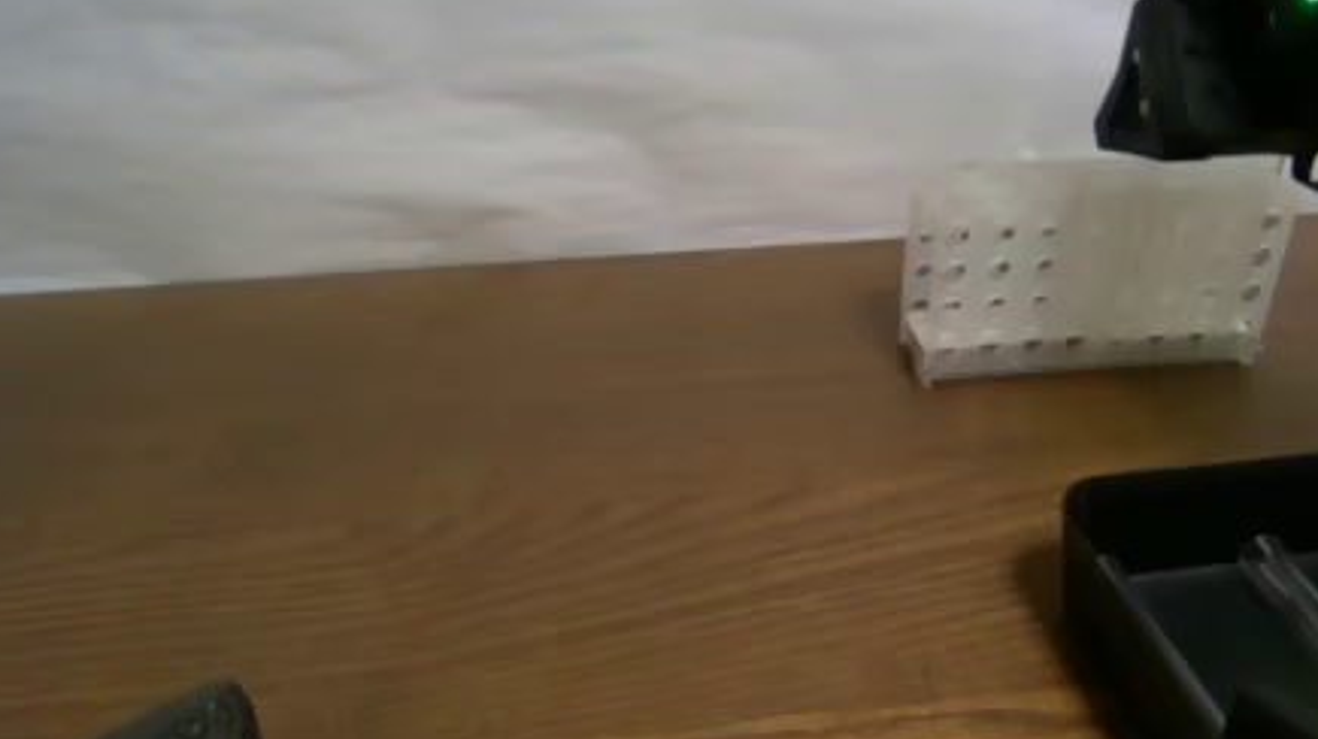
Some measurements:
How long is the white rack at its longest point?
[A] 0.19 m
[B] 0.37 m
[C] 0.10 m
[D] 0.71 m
A
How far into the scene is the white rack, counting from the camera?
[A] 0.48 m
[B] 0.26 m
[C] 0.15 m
A
